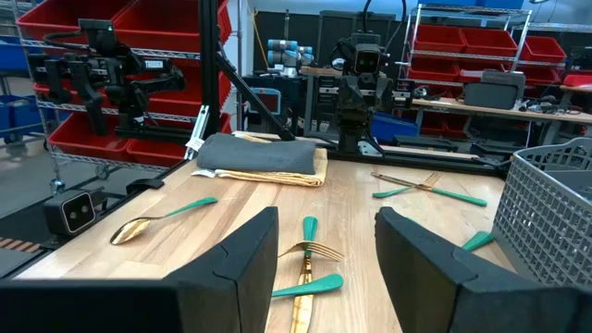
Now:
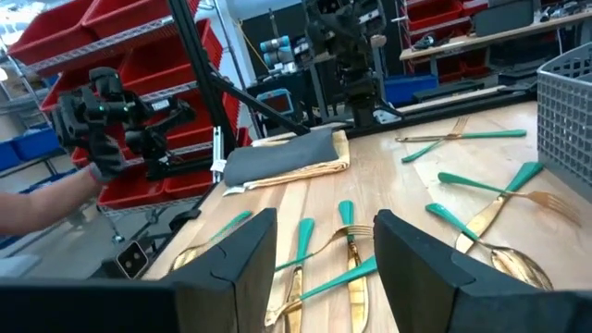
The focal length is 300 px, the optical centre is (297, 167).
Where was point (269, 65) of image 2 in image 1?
[270, 63]
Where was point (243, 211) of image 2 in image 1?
[207, 197]
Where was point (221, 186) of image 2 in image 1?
[191, 165]
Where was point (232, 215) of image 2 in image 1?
[195, 198]
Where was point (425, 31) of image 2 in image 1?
[421, 83]
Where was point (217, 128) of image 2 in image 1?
[205, 106]
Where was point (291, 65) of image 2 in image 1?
[292, 70]
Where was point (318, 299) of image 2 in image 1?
hidden
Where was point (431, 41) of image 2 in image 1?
[424, 93]
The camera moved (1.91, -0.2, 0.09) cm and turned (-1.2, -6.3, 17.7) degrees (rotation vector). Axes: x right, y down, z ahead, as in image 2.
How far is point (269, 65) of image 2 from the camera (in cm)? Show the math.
In image 1: (270, 63)
Lens distortion: small
Without the rotation = (270, 63) rotated by (1.2, 6.3, -17.7) degrees = (271, 65)
Shift in x = 271 - 269 = 2 px, too small to triangulate
Depth: about 294.3 cm
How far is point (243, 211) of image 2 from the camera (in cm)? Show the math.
In image 1: (207, 197)
Lens distortion: small
Without the rotation = (207, 197) rotated by (1.2, 6.3, -17.7) degrees = (254, 210)
Shift in x = 254 - 243 = 11 px
Pixels from centre = 254 - 297 = -43 px
Depth = (focal length * move right - pixels from centre * move ahead) / shift = (300 * 1.91 - (-43) * 0.09) / 11 = (573 - (-3.87)) / 11 = 576.87 / 11 = 52.4 cm
